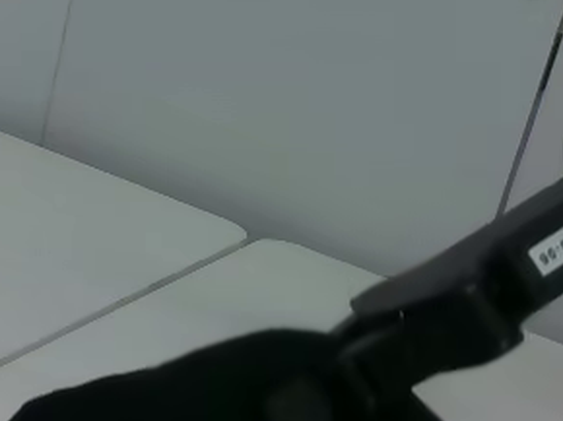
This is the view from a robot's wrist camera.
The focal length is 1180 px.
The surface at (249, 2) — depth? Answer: 0.909 m
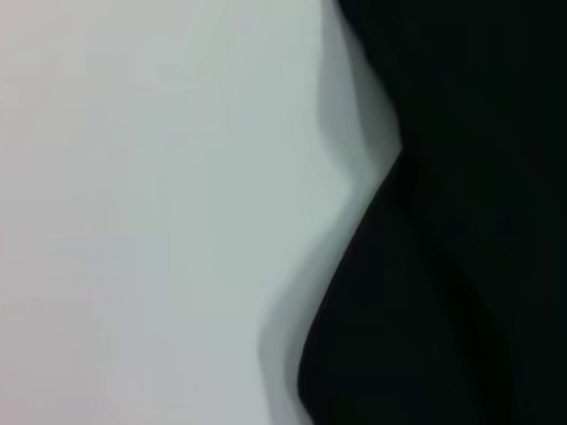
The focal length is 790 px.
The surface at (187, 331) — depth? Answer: 0.212 m
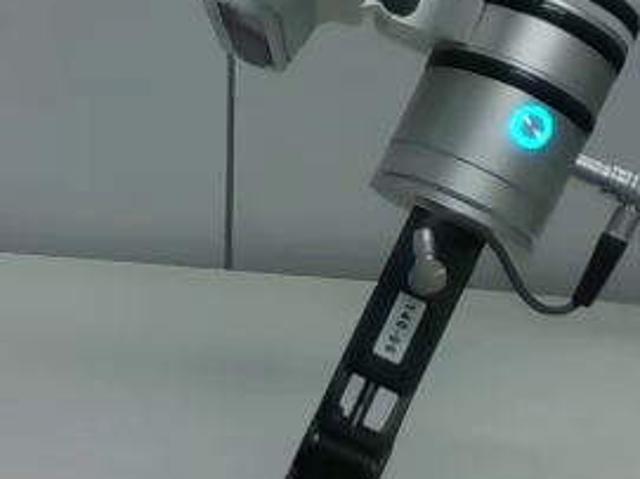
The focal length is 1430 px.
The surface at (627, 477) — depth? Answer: 0.610 m
